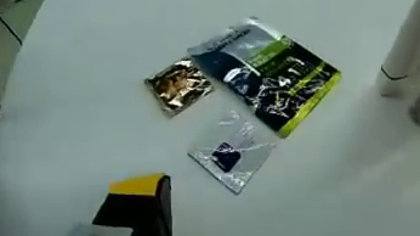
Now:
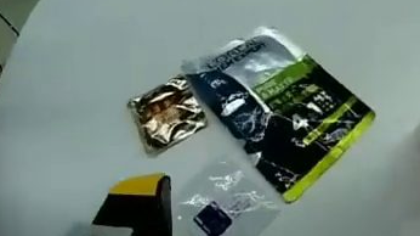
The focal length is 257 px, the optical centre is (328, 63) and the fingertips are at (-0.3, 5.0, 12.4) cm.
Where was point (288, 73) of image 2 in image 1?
[271, 49]
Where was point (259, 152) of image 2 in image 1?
[256, 104]
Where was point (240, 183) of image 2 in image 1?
[244, 126]
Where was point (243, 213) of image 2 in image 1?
[248, 150]
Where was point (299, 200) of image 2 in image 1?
[290, 135]
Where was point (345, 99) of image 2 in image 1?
[317, 64]
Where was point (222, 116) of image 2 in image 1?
[224, 81]
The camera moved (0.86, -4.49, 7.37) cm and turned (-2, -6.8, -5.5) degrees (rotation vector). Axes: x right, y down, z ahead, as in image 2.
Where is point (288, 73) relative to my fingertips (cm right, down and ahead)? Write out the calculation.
Match in image 1: (271, 49)
Lens distortion: small
Without the rotation = (271, 49) rotated by (2, 6.8, 5.5) degrees = (304, 36)
Shift in y = 36 - 73 = -37 px
Pixels from centre = 36 - 63 = -27 px
Depth = (focal length * move down - pixels from centre * move ahead) / shift = (257 * (-4.49) - (-27) * 7.37) / (-37) = (-1153.93 - (-198.99)) / (-37) = -954.94 / (-37) = 25.8 cm
Right of the camera = (x - centre x) * depth / focal length = (288 - 328) * 25.8 / 257 = -4.0 cm
Down from the camera = (y - centre y) * depth / focal length = (73 - 63) * 25.8 / 257 = 1.0 cm
Offset = (right, down, depth) - fingertips = (-4.0, 1.0, 25.8) - (-0.3, 5.0, 12.4) = (-3.7, -4.0, 13.4) cm
Would closing now pinch that exact spot? no
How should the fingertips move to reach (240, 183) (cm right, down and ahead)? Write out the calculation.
Match in image 1: (244, 126)
Lens distortion: too large to triangulate
Depth ~ 17.4 cm
Right of the camera ~ -6.7 cm
Down from the camera ~ 9.2 cm
Offset = (right, down, depth) - fingertips = (-6.7, 9.2, 17.4) - (-0.3, 5.0, 12.4) = (-6.4, 4.2, 5.0) cm
Would closing now pinch that exact spot? no
